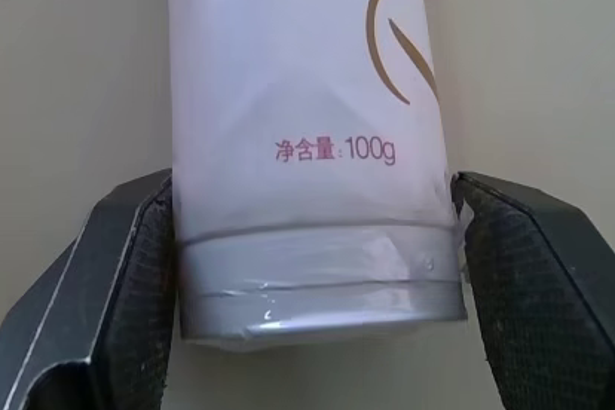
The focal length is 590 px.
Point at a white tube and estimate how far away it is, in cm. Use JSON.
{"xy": [315, 216], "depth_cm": 8.1}
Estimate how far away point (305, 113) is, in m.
0.085
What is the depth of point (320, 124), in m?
0.085
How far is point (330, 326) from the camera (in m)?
0.077
